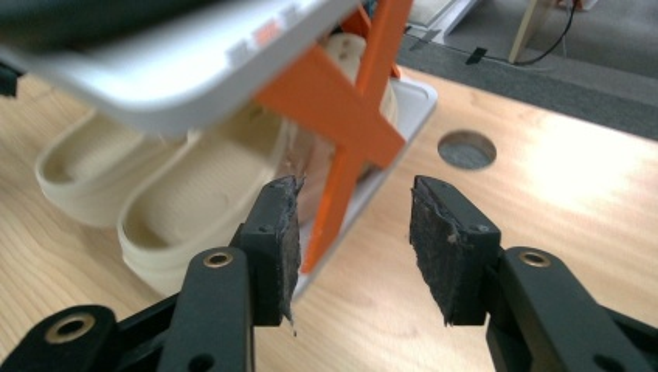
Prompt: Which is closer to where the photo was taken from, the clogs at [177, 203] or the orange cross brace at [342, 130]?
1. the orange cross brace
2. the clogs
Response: 1. the orange cross brace

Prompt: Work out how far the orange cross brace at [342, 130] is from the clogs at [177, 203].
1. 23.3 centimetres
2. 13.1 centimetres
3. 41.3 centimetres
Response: 2. 13.1 centimetres

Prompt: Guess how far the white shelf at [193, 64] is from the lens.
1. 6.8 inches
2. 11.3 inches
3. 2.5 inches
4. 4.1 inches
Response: 4. 4.1 inches

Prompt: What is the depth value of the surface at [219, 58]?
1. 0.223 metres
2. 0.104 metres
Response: 2. 0.104 metres

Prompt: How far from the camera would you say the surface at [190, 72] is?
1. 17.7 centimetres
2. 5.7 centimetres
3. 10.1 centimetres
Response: 3. 10.1 centimetres

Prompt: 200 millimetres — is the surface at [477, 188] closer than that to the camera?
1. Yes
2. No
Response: 2. No

